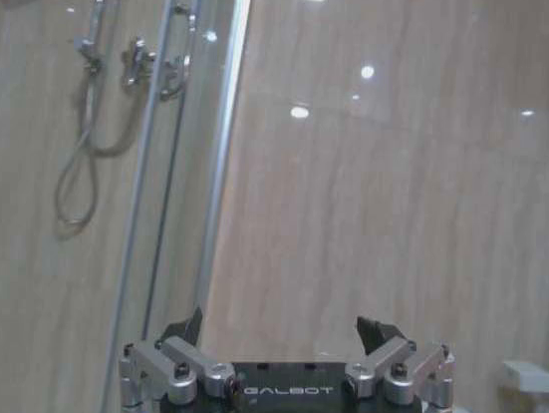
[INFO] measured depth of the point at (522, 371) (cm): 90
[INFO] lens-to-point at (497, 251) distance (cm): 99
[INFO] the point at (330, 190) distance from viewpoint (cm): 103
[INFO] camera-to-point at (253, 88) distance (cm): 107
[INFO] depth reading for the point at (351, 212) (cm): 102
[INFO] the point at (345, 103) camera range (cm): 105
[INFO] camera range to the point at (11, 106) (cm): 114
